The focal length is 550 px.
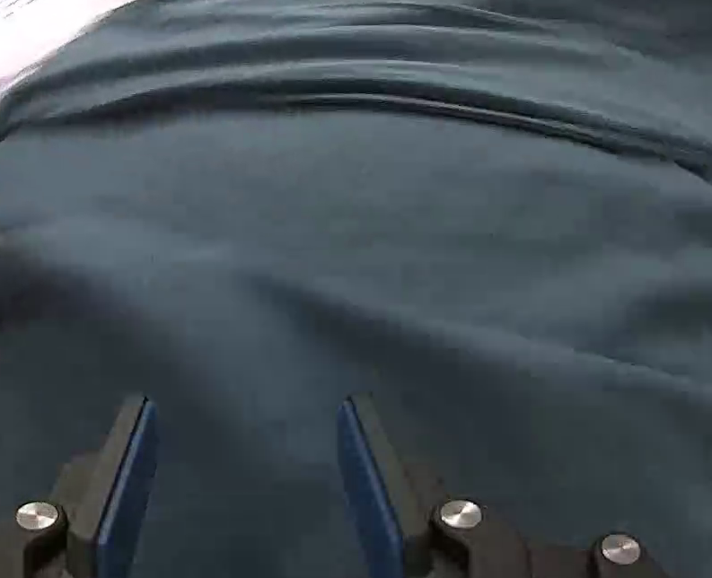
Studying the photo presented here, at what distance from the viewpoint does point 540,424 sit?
0.15m

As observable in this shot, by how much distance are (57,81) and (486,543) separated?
0.35 metres

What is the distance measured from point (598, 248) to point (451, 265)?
0.05m

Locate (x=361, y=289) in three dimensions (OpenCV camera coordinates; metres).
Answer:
(0.002, 0.000, 0.178)

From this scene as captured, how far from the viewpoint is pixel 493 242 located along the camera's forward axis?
0.622 feet

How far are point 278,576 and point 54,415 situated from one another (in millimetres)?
101

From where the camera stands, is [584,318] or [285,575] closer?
[285,575]

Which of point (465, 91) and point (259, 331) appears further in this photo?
point (465, 91)

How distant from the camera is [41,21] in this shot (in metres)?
0.51

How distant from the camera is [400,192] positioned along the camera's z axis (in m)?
0.21

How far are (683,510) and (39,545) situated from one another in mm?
152

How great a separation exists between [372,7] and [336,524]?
0.32m

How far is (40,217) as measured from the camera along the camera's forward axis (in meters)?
0.22

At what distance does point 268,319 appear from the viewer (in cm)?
17.2

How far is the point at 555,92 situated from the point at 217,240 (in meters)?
0.17

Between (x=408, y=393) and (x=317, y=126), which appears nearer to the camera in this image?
(x=408, y=393)

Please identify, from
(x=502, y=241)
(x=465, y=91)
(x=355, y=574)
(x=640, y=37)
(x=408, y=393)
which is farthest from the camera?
(x=640, y=37)

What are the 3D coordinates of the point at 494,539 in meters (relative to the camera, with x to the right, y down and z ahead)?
(0.021, 0.036, 0.073)

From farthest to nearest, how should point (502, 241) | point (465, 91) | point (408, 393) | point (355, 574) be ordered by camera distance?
1. point (465, 91)
2. point (502, 241)
3. point (408, 393)
4. point (355, 574)

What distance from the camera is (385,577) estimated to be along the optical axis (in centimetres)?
7.5

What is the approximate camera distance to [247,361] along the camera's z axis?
167 mm

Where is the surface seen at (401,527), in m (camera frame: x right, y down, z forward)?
(0.008, 0.035, 0.077)

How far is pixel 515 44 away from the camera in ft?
0.95
